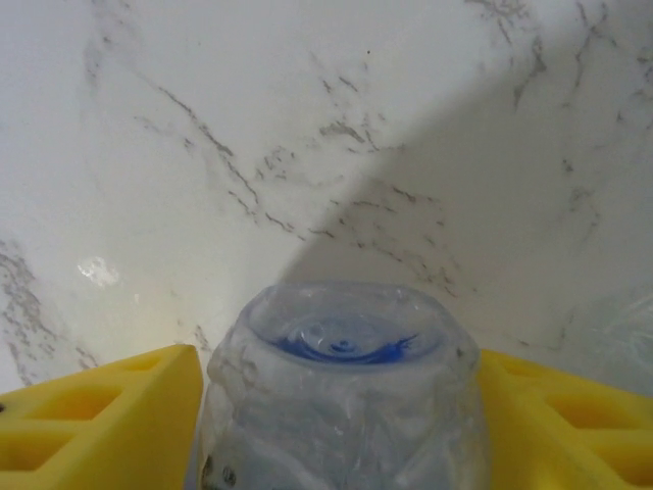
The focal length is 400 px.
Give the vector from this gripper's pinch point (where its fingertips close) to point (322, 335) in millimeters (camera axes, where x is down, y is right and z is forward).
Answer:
(-11, -1, -13)

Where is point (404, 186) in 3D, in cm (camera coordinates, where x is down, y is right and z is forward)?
(-1.3, 1.9, 9.4)

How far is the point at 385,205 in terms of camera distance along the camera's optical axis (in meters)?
0.094

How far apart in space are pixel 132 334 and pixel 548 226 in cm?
10.6

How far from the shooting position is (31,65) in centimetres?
8.2

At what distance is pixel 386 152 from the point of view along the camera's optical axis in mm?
92

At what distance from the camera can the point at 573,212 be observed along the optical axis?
98mm

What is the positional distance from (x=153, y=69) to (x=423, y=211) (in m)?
0.068

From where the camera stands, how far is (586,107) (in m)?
0.093

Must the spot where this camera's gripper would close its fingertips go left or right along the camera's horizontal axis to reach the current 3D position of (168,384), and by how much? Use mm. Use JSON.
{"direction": "left", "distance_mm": 32}

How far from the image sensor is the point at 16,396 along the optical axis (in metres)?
0.068

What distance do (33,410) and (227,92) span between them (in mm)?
69

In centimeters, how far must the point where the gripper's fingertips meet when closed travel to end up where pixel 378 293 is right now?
2.1

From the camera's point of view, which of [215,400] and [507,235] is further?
[507,235]

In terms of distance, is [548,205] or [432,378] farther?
[548,205]

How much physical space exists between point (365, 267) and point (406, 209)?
17 millimetres

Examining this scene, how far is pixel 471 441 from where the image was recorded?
82mm

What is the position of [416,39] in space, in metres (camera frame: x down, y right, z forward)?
(-0.044, 0.020, 0.086)

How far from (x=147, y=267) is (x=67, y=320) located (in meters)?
0.024

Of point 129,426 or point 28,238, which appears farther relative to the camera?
point 28,238

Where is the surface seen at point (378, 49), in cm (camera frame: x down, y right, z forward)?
(-4.2, 1.1, 8.6)

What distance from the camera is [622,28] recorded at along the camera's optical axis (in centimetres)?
8.9

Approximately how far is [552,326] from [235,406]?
0.084 m

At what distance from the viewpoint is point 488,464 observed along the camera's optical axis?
0.078 metres
